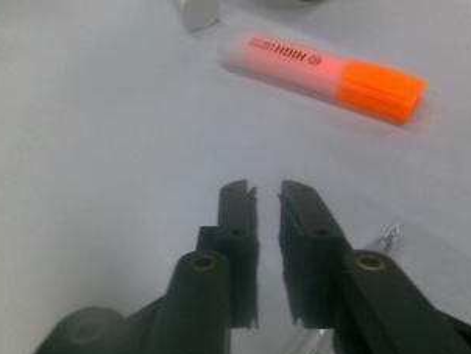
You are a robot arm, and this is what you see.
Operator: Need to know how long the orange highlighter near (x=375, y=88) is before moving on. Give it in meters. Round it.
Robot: Around 0.12 meters, longest side.
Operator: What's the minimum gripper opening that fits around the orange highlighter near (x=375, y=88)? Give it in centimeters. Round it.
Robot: I'd say 2 centimeters.
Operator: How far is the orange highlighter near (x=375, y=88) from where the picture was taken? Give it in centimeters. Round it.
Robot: About 17 centimeters.
